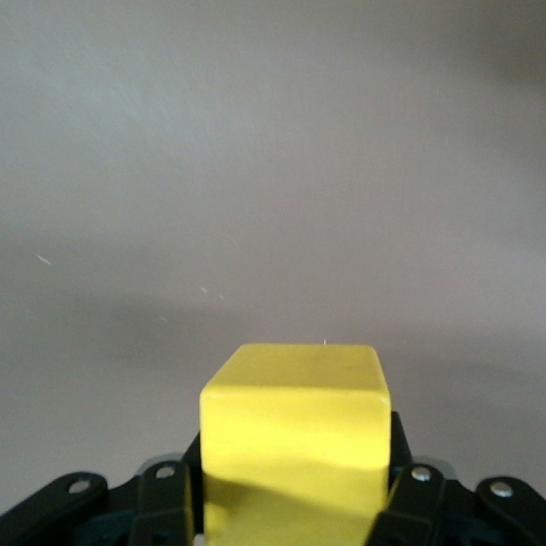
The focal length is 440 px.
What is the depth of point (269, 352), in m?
0.15
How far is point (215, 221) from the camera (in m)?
0.29
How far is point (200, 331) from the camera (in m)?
0.30
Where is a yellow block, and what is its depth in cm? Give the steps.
Position in the image: (295, 415)
Endpoints: (201, 445), (388, 445)
Size in pixels = 388 - 201 = 187 px
Physical size: about 4.9 cm
Depth = focal length * physical size / size in pixels = 440 * 4.9 / 187 = 11.5 cm
